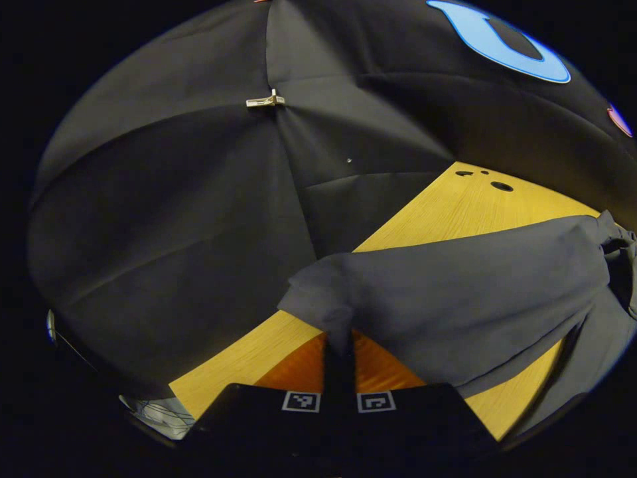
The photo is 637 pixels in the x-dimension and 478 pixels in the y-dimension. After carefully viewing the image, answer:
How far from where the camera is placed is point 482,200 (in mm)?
292

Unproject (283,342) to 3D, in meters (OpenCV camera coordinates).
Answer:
(-0.029, 0.089, 0.145)

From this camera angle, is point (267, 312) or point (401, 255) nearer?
point (401, 255)

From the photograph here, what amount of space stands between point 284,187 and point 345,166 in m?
0.167

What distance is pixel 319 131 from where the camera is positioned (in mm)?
471

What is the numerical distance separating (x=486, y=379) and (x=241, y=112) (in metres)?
0.612

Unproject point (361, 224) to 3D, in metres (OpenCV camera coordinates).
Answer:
(0.123, -0.047, 0.592)

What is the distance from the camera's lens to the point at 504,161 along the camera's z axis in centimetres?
35.0

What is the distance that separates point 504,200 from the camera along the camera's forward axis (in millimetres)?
284

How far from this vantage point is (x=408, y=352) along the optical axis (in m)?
0.121

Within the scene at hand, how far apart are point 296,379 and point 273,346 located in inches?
2.62

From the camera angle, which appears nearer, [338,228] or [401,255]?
[401,255]

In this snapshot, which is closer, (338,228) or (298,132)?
(298,132)

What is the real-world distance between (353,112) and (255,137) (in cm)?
25.2

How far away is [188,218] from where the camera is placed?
0.408 m

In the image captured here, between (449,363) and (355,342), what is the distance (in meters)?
0.073

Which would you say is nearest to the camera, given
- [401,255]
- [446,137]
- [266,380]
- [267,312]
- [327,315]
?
[266,380]

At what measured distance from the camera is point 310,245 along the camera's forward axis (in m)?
0.597

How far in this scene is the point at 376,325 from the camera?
0.149 m

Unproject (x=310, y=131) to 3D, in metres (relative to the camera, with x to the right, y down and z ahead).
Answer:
(-0.026, -0.303, 0.469)

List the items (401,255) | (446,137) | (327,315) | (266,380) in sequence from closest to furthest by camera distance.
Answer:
(266,380), (327,315), (401,255), (446,137)

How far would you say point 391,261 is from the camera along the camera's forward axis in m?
0.194

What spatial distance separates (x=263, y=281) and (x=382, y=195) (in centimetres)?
42.0
